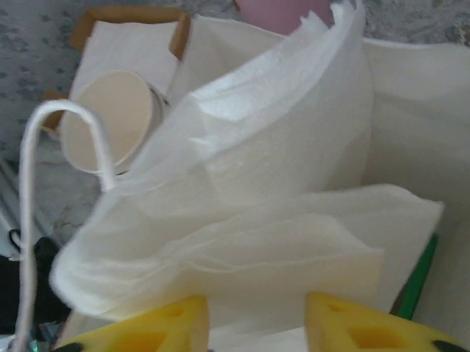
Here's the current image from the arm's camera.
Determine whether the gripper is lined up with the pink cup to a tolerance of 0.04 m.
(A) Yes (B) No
B
